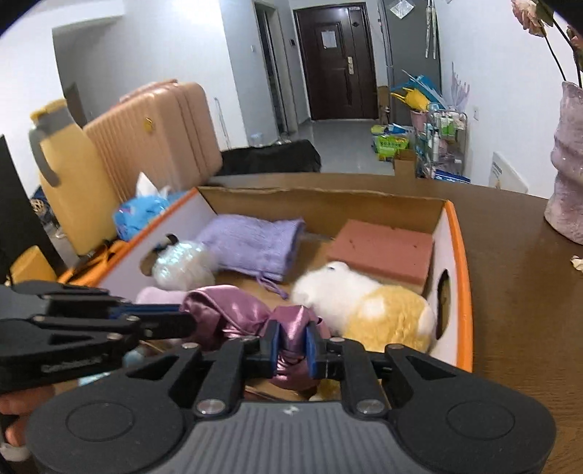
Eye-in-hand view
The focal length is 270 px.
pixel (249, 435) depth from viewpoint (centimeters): 4.6
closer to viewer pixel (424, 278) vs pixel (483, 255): pixel (424, 278)
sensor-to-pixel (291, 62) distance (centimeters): 334.0
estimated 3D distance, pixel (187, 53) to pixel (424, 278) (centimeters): 305.5
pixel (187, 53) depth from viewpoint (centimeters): 200.7
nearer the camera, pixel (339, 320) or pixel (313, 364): pixel (313, 364)
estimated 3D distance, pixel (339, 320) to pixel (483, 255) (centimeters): 22.1
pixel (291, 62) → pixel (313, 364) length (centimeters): 451.4
